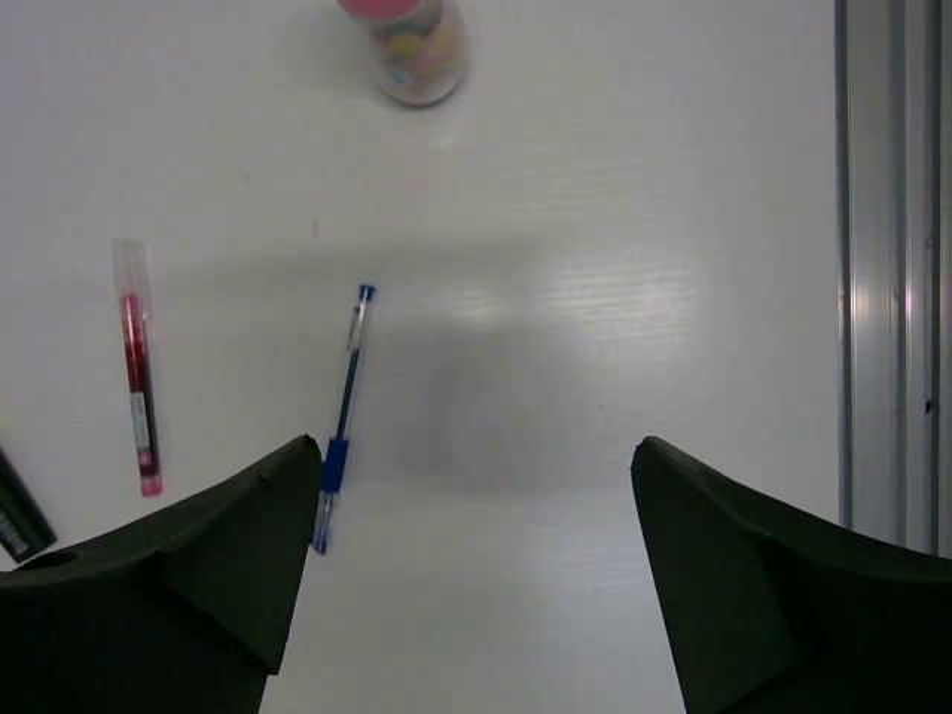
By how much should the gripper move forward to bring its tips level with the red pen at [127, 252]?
Roughly 17 centimetres.

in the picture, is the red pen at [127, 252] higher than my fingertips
Yes.

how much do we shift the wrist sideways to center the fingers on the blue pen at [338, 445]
Left by 8 centimetres.

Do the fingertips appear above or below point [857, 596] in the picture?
Above.

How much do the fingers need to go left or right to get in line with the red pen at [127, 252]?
Left by 19 centimetres.

